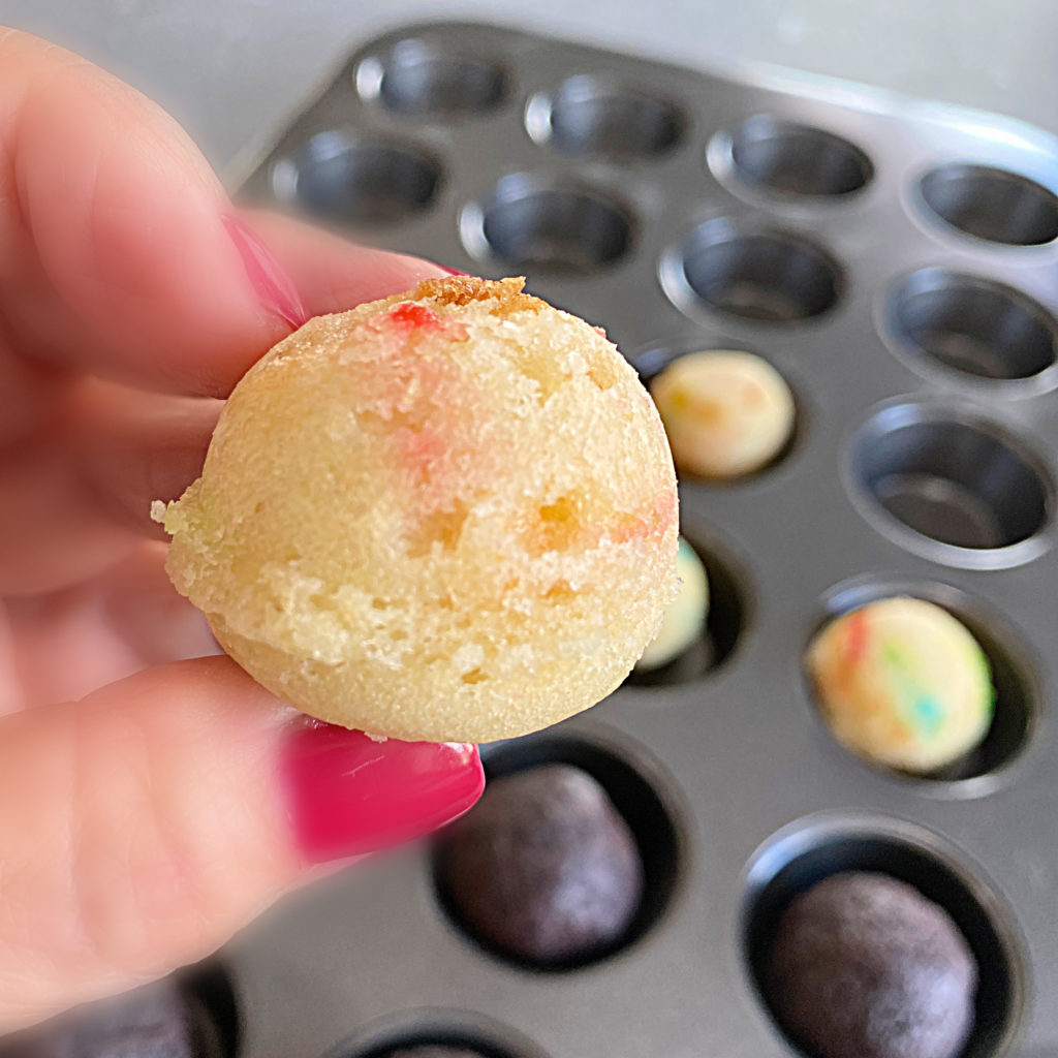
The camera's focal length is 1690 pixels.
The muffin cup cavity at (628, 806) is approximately 0.05 m in width.
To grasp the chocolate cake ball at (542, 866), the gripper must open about 0.04 m.
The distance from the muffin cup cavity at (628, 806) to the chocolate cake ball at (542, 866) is 0.03 m.
